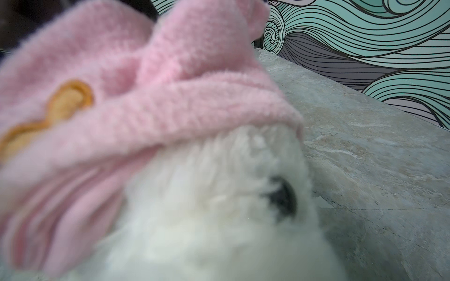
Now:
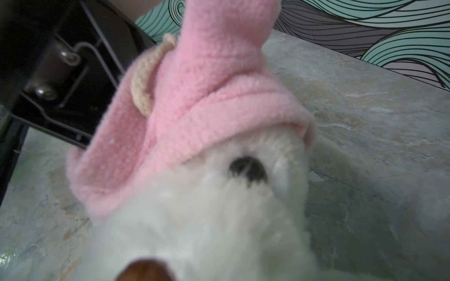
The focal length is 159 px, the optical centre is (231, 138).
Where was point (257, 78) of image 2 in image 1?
moved
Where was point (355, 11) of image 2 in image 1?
[358, 50]
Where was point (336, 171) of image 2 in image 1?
[345, 199]
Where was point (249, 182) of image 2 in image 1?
moved
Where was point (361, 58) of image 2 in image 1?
[362, 92]
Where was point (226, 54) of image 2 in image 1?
moved
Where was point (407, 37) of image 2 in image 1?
[406, 77]
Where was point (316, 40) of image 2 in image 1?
[320, 71]
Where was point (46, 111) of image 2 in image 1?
moved
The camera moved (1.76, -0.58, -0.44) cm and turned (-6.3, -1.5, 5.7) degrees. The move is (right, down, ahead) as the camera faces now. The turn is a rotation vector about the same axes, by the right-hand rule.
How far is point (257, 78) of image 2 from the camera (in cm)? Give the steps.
In image 1: it moved, so can't triangulate
Depth ~ 6.4 cm
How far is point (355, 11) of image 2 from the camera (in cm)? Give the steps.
In image 1: (358, 50)
Lens distortion: small, but non-square pixels can throw off triangulation
Depth ~ 37.6 cm
